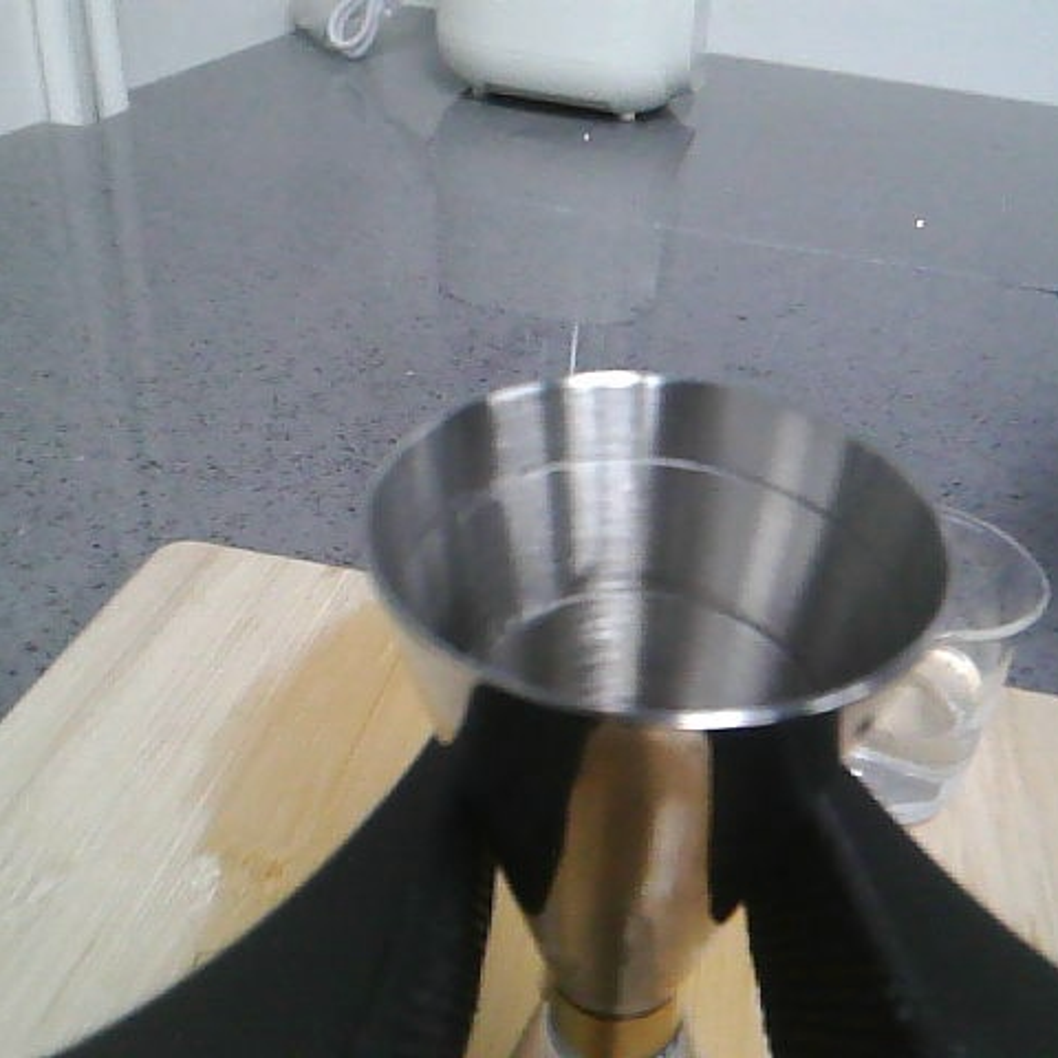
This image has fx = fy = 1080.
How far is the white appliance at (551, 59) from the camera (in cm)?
85.4
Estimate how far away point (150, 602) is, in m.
0.283
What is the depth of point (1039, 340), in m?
0.580
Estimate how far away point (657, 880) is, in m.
0.084
